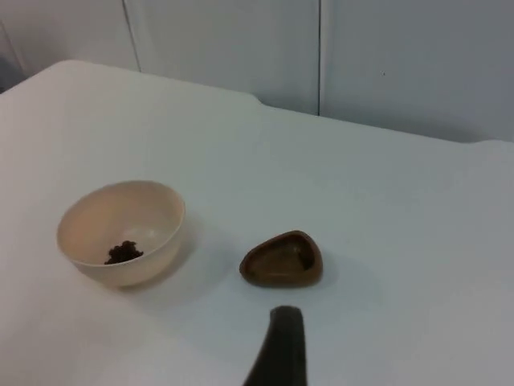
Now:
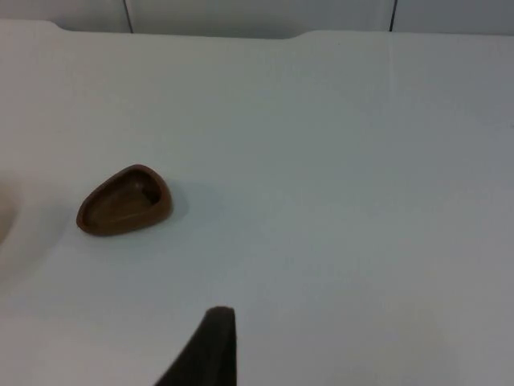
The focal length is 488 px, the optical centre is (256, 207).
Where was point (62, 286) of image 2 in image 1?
[216, 320]
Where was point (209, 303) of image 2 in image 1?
[337, 374]
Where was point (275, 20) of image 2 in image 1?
[456, 123]
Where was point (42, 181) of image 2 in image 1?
[220, 227]
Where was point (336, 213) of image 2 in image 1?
[483, 323]
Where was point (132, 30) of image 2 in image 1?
[319, 112]
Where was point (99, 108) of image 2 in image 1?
[277, 175]
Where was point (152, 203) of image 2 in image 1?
[304, 267]
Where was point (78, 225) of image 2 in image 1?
[240, 271]
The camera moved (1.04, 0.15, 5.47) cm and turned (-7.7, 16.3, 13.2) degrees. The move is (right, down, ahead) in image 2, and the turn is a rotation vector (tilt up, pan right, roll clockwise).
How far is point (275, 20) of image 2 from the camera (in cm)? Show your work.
Same point in image 1: (456, 123)
Lens distortion: small
Without the rotation = (456, 123) rotated by (7.7, -16.3, -13.2) degrees = (282, 34)
Disparity in y = 34 − 20 = 14 px
Pixels from centre = 34 − 207 = -173 px
Depth = (focal length × move down − pixels from centre × move ahead) / disparity = (488 × 0.15 − (-173) × 5.47) / 14 = (73.2 − (-946.31)) / 14 = 1019.51 / 14 = 72.8 cm
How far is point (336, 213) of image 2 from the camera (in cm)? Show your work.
Same point in image 1: (483, 323)
Lens distortion: small
Without the rotation = (483, 323) rotated by (7.7, -16.3, -13.2) degrees = (340, 215)
Disparity in x = 340 − 336 = 4 px, too small to triangulate
Depth ≈ 50.5 cm
